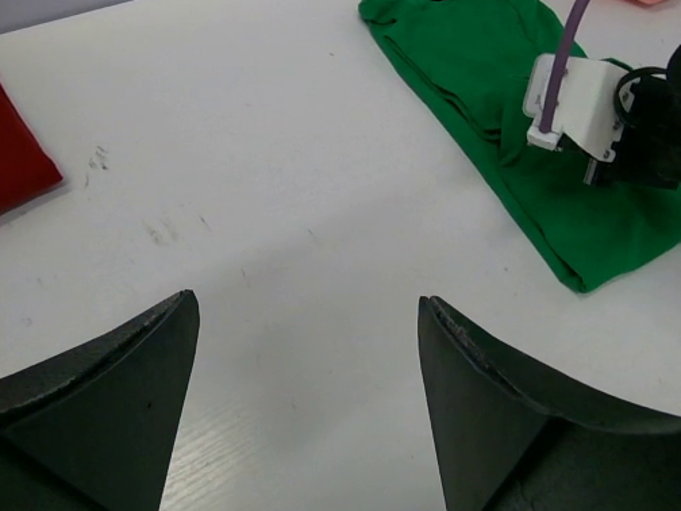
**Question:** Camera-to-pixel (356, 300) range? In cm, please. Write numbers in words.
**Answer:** forty-one centimetres

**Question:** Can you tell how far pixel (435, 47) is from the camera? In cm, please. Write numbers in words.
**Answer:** fifty-two centimetres

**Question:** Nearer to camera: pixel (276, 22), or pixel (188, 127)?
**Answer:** pixel (188, 127)

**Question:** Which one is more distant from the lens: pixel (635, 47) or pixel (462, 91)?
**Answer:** pixel (635, 47)

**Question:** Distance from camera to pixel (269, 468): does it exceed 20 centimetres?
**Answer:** yes

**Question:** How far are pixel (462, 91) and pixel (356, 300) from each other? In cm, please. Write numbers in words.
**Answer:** twenty-four centimetres

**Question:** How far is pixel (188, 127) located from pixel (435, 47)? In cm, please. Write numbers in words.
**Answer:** twenty-six centimetres

